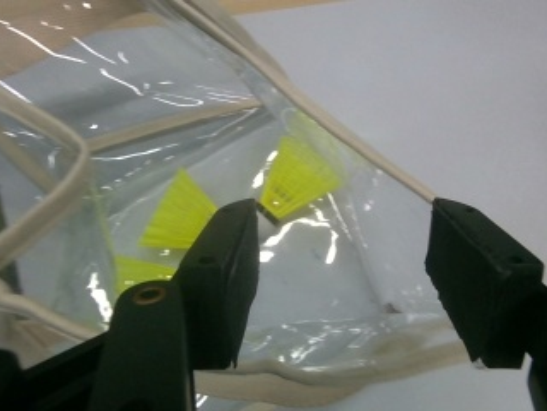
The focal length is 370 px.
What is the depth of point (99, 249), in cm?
28.6
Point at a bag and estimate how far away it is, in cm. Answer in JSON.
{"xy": [147, 124], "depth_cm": 32.1}
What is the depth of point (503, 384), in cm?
33.3
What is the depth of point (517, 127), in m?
0.432
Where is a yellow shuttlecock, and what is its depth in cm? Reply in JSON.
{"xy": [185, 209], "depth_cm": 30.2}
